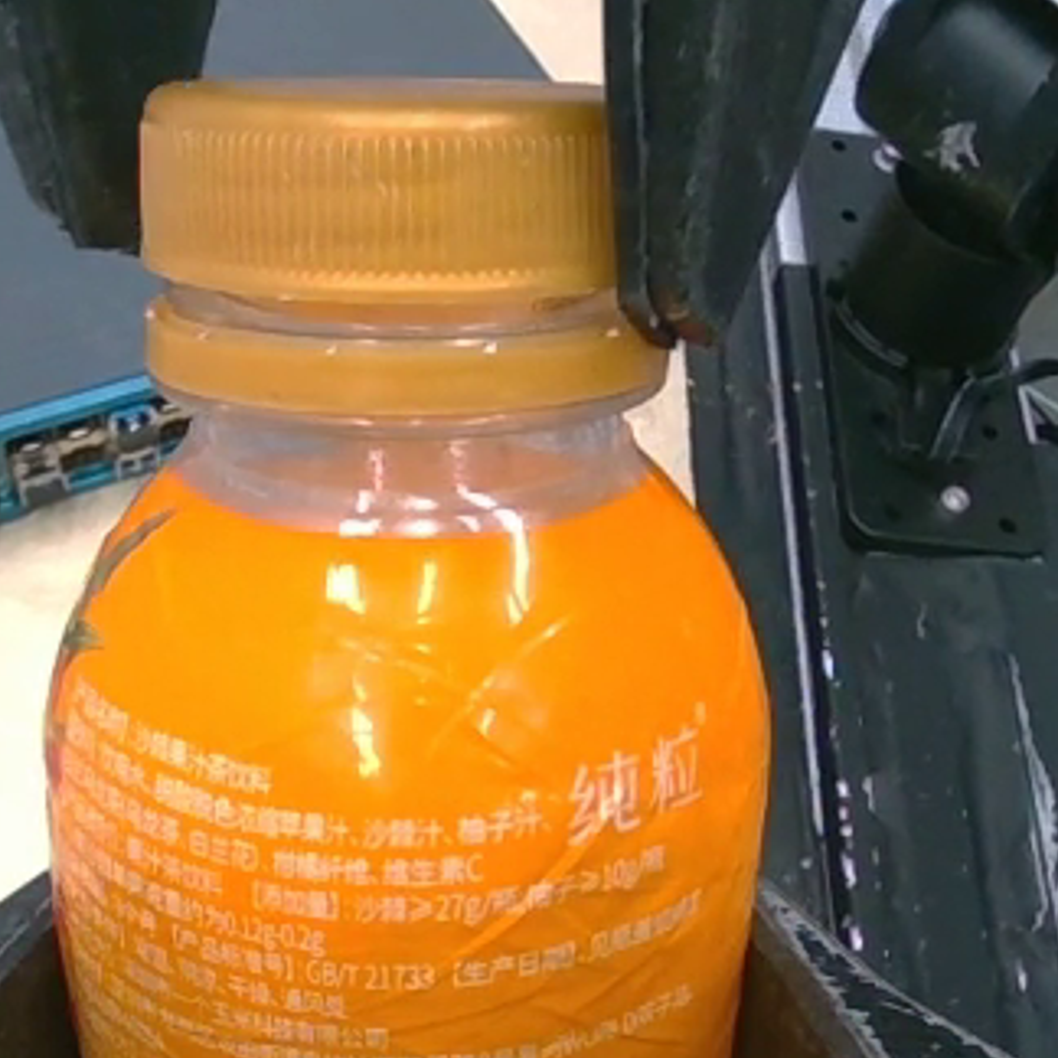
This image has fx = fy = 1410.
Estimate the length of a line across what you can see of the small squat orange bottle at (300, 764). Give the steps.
Real span ≈ 5.6 cm
Endpoints: (50, 764), (765, 764)
Span in the image = 765 - 50 = 715 px
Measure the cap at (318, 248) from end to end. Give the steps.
Real span ≈ 3.2 cm
Endpoints: (145, 248), (612, 248)
Span in the image = 612 - 145 = 467 px
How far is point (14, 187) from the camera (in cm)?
43.6
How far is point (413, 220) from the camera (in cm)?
8.8
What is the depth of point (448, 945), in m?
0.099
